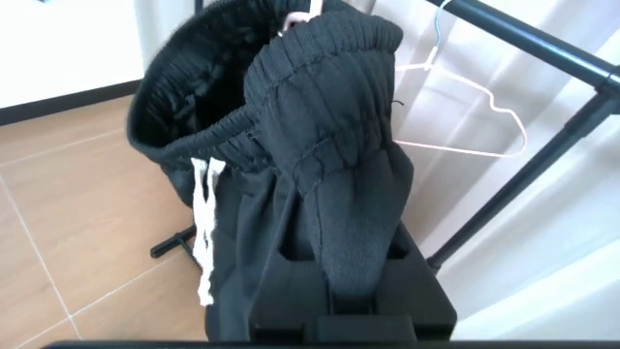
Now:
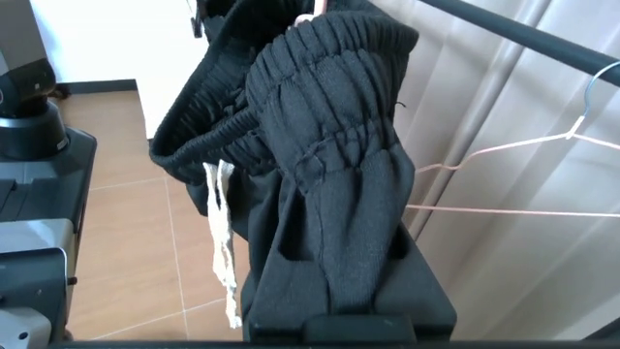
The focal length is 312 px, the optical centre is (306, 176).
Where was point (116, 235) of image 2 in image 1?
out of view
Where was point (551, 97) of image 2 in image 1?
[409, 31]
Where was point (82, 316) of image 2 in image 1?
out of view
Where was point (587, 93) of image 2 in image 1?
[437, 24]
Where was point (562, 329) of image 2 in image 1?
[431, 231]
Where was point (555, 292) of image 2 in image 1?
[424, 203]
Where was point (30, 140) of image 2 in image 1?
out of view
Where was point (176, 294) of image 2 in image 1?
[54, 301]
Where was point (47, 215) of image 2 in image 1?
out of view
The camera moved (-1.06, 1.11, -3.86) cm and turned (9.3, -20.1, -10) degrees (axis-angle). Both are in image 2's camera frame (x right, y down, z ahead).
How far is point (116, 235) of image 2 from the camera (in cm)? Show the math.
In image 1: out of view, so can't triangulate
Depth by eye: about 144.1 cm
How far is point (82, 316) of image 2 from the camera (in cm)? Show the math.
In image 1: out of view, so can't triangulate
Depth by eye: about 116.1 cm
